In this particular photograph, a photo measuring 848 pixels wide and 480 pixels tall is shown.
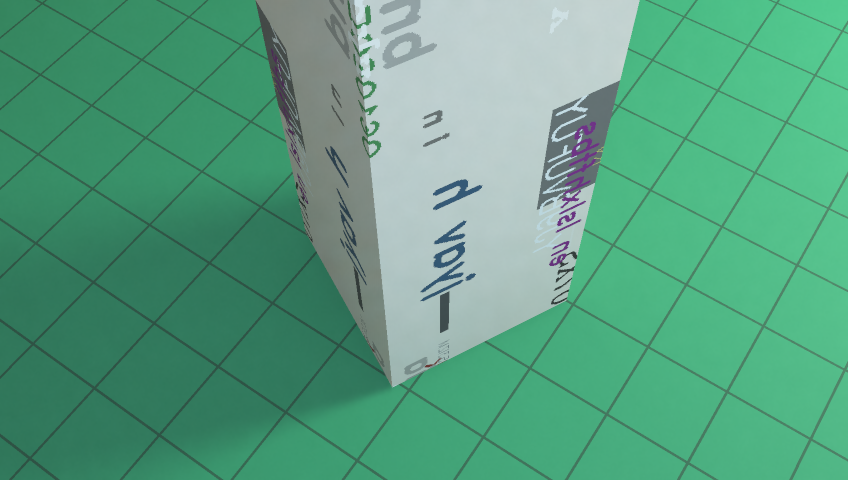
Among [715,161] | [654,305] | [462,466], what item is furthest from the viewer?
[715,161]

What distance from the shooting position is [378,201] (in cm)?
22.3

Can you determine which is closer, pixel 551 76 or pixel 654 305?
pixel 551 76

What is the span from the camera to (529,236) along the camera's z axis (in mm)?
278

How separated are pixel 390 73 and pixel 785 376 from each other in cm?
19.5

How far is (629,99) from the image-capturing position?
379 millimetres

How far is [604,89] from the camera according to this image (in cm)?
23.4

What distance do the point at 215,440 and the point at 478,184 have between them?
5.13 inches

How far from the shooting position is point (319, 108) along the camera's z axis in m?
0.234

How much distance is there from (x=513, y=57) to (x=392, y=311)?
9.3cm

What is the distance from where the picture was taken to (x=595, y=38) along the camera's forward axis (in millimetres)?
215

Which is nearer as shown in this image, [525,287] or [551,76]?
[551,76]

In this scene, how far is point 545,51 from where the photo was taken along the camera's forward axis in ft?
0.687

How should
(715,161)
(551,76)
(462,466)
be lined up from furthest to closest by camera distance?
(715,161) > (462,466) > (551,76)

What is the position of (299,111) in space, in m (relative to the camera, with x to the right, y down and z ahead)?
(-0.034, -0.035, 0.260)

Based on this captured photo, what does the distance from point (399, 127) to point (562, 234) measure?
9.8 cm

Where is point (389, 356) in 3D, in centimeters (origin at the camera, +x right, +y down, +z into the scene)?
(-1.1, 3.6, 29.5)

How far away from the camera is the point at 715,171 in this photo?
1.182 feet

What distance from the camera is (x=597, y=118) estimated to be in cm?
24.4

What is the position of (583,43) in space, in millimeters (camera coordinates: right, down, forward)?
(35, -44, 214)

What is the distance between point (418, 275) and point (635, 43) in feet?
0.598

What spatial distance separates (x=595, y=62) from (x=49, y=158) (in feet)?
0.762

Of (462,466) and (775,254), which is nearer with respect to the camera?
(462,466)
